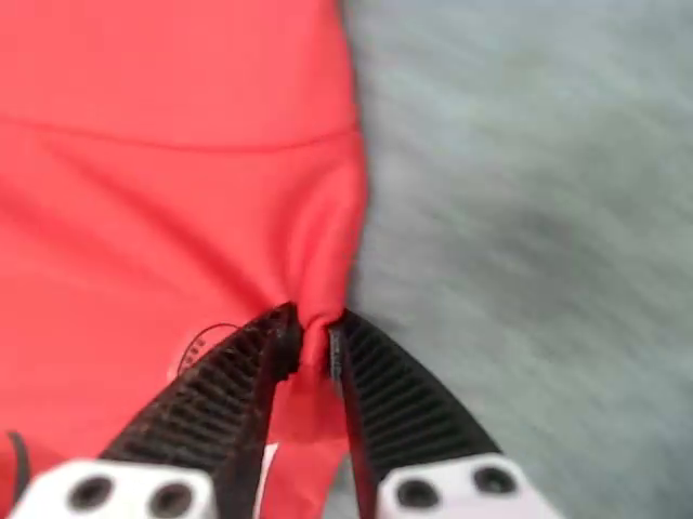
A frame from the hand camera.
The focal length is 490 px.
### Please report the distance between the lens and the red shirt @ <164, 161>. Use a full sentence.
The camera depth at the red shirt @ <164, 161> is 0.103 m.

### Seen from the camera, which is farther off, the spot at pixel <335, 338> or the spot at pixel <250, 81>? Use a full sentence.
Of the spot at pixel <335, 338> and the spot at pixel <250, 81>, the camera is farther from the spot at pixel <335, 338>.

### Determine whether the spot at pixel <345, 49> is located at a distance greater than 0.06 m from the camera.
Yes.

